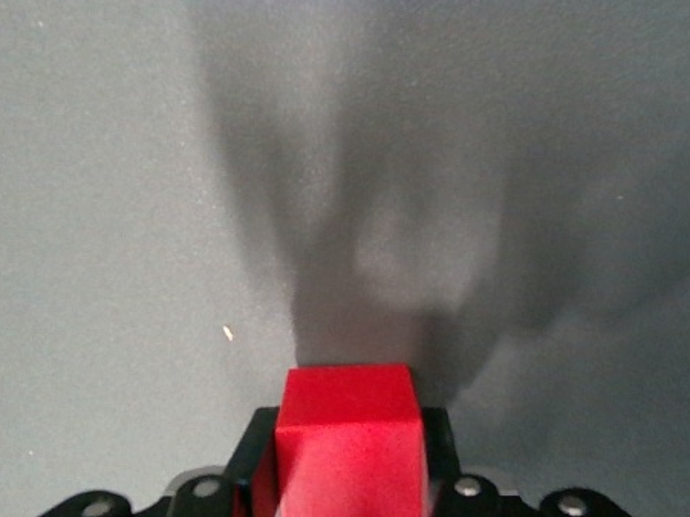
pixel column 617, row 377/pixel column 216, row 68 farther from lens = pixel column 617, row 377
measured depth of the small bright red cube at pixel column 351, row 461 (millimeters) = 141
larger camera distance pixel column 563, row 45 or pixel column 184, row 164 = pixel column 184, row 164
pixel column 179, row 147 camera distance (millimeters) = 144
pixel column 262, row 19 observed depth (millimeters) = 127
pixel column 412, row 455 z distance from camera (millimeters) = 140
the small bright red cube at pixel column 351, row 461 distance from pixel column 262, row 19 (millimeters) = 102
